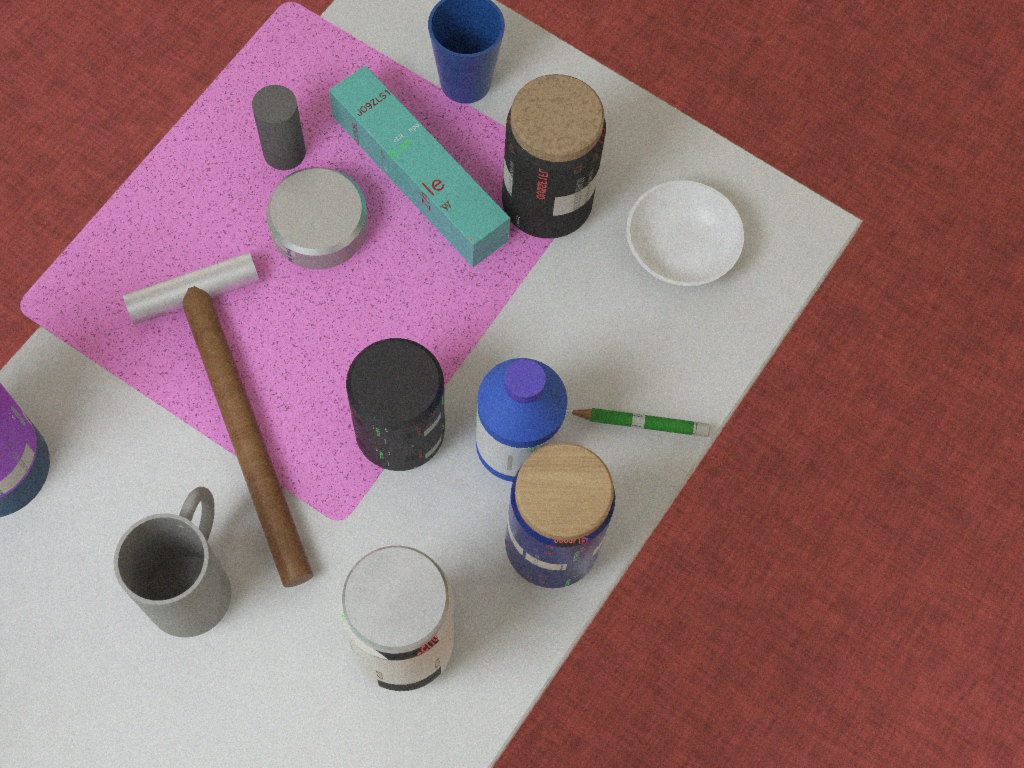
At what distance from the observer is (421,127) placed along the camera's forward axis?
4.098 ft

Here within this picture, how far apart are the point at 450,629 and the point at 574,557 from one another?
10.6 centimetres

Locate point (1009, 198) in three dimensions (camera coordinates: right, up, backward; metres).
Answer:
(0.767, 0.286, -2.235)

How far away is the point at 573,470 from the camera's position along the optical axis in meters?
1.031

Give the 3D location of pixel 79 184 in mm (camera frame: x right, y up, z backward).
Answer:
(-652, 301, -2185)

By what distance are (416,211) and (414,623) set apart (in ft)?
1.393

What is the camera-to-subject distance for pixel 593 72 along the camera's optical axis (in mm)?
1330

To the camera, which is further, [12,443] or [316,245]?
[316,245]

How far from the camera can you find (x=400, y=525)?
1.166 meters

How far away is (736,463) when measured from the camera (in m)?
2.061

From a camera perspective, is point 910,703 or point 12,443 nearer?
point 12,443

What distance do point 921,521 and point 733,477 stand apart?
27.0 centimetres

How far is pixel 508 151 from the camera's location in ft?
3.847

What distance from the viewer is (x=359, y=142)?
1284mm

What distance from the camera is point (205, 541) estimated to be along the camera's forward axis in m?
1.039

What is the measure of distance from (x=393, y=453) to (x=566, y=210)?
0.255 meters

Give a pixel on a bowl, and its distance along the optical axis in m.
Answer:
[685, 233], 1.268 m

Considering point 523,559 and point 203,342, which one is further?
point 203,342

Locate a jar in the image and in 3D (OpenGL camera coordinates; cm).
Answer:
[552, 155], at (3.2, 17.9, -113.3)
